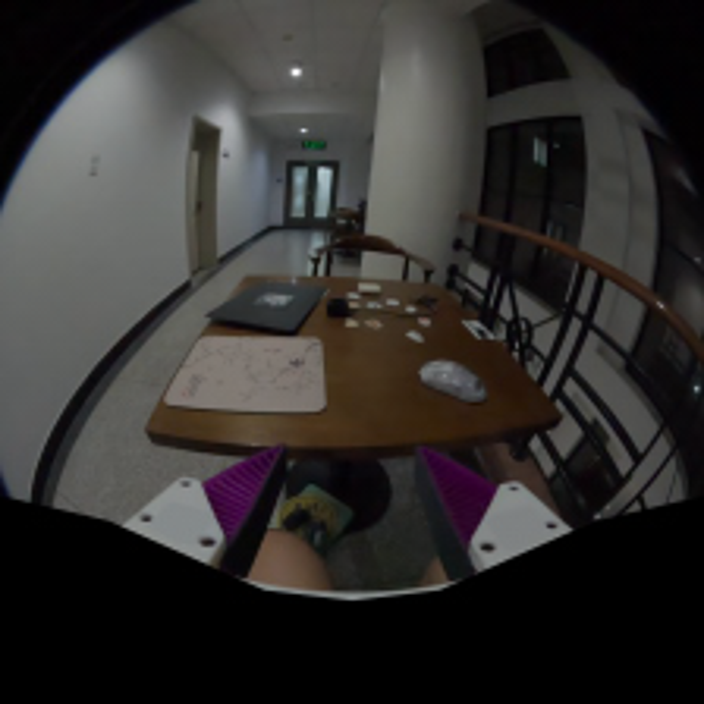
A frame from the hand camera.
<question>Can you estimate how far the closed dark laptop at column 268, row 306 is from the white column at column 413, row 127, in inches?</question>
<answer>Roughly 63.5 inches in a straight line.</answer>
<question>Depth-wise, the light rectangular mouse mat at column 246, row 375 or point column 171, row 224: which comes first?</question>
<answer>The light rectangular mouse mat at column 246, row 375 is nearer.</answer>
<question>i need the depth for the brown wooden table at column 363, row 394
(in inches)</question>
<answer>Around 17.0 inches.</answer>
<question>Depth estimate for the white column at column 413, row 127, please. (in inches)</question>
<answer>Approximately 51.4 inches.</answer>
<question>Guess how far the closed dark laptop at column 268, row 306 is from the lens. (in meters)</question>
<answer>The closed dark laptop at column 268, row 306 sits about 0.659 meters away.</answer>
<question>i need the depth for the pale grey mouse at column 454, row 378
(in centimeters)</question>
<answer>Around 44.1 centimeters.</answer>
